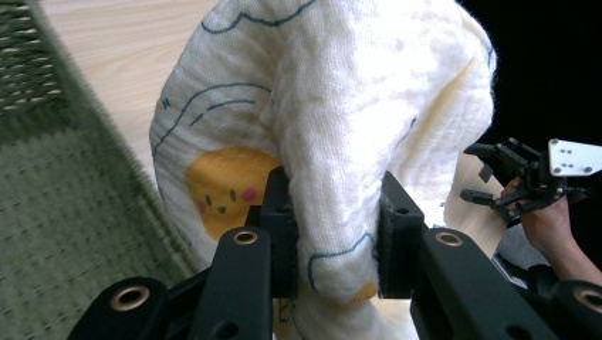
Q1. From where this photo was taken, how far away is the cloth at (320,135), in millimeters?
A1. The cloth at (320,135) is at a depth of 75 millimeters.

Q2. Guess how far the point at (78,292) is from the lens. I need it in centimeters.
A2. Measured from the camera, the point at (78,292) is 23.8 centimeters away.

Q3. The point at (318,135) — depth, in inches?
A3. The distance from the camera to the point at (318,135) is 3.0 inches.

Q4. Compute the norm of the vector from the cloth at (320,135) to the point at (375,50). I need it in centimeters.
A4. The cloth at (320,135) and the point at (375,50) are 2.5 centimeters apart.

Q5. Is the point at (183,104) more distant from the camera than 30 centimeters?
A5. no

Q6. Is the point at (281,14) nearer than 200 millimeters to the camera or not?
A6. yes

